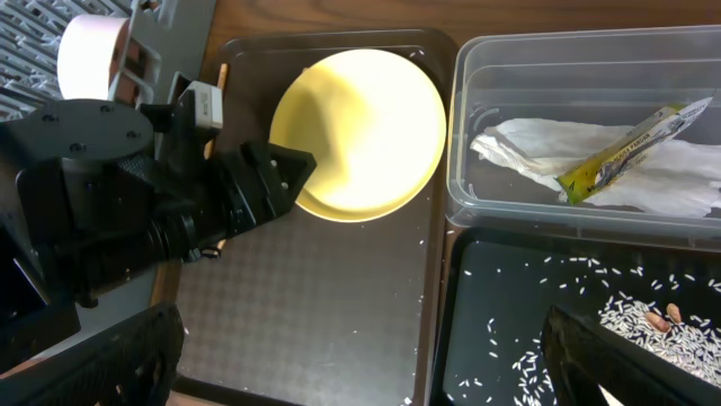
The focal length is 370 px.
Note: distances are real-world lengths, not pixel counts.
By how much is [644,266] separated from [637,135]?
0.363 feet

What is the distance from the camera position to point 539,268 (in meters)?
0.33

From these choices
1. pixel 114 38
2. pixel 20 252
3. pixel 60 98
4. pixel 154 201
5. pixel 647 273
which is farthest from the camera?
pixel 60 98

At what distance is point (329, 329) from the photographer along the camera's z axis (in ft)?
1.19

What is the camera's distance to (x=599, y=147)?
1.036 feet

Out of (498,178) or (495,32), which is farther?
(495,32)

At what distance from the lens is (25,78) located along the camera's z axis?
1.370 feet

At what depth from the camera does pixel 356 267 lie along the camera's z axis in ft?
1.20

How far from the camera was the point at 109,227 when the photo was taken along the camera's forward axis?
0.20 metres

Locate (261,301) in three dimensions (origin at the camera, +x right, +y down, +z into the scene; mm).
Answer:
(-100, 106, 385)

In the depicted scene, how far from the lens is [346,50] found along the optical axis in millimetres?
417

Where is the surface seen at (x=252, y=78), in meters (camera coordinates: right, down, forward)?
(-0.126, -0.149, 0.441)

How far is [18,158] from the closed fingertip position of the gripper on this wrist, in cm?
17.9

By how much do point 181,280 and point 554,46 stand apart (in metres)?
0.43

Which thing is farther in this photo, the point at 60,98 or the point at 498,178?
the point at 60,98

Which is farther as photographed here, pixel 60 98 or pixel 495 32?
pixel 60 98

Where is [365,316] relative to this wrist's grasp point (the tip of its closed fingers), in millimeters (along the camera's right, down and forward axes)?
(8, 77, 260)

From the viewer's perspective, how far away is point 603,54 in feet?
0.90

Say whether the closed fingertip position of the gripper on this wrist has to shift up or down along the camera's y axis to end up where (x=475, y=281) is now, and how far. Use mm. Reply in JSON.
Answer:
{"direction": "down", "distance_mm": 39}

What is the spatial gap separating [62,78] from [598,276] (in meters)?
0.53

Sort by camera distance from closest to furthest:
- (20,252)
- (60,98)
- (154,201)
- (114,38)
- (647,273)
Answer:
(20,252) < (154,201) < (647,273) < (114,38) < (60,98)

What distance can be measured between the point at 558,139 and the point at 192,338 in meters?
0.42

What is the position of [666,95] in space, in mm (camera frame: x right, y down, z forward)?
(266, -91, 311)

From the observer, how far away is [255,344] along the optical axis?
377 mm

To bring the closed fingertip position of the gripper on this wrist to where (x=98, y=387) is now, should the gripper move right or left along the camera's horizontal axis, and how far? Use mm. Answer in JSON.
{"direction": "left", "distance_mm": 50}

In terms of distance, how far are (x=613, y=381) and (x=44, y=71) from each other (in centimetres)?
58.1

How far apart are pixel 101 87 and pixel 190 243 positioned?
225 mm
